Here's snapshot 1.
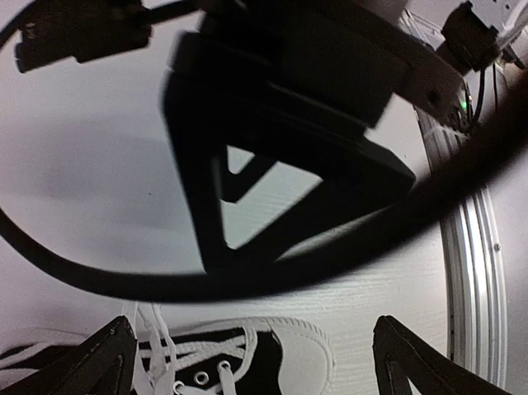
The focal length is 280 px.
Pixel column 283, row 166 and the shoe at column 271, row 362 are 17 cm apart.
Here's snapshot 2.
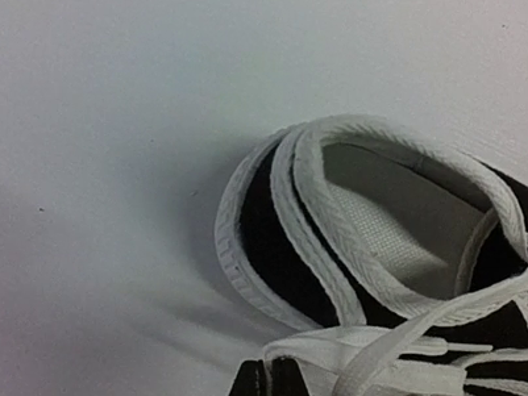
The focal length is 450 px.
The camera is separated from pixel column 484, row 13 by 22 cm.
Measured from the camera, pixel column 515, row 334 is 12 cm away.
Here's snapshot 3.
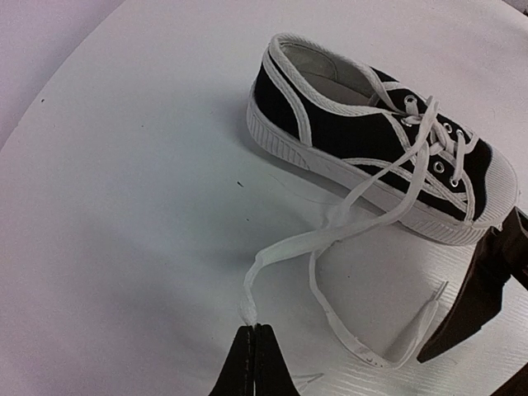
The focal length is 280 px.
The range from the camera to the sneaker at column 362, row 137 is 17 cm.
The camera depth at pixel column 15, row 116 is 29 cm.
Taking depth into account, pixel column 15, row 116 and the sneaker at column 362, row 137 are 44 cm apart.
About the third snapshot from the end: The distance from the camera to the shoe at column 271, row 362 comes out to 16 cm.
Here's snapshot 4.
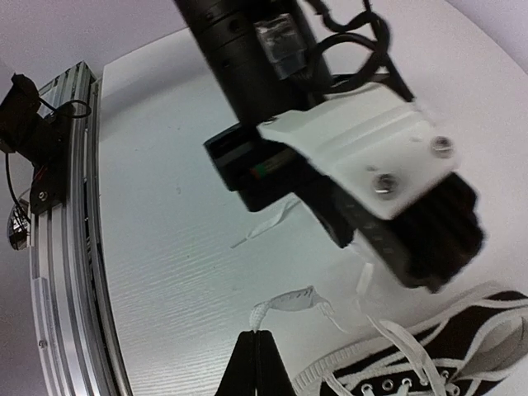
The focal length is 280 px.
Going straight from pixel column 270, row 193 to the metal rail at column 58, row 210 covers 33 cm.
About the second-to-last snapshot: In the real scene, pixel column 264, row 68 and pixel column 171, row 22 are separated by 23 cm, point to point.
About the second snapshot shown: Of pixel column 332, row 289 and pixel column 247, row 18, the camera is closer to pixel column 332, row 289.
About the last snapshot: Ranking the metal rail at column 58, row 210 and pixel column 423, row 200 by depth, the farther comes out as the metal rail at column 58, row 210.
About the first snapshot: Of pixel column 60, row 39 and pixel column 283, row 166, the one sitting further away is pixel column 283, row 166.
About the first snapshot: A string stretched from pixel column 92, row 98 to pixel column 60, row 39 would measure 20 cm.
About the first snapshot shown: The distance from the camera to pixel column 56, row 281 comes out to 18 cm.
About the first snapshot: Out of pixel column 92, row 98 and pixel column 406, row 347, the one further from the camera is pixel column 92, row 98.
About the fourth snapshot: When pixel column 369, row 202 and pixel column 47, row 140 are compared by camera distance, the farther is pixel column 47, row 140.
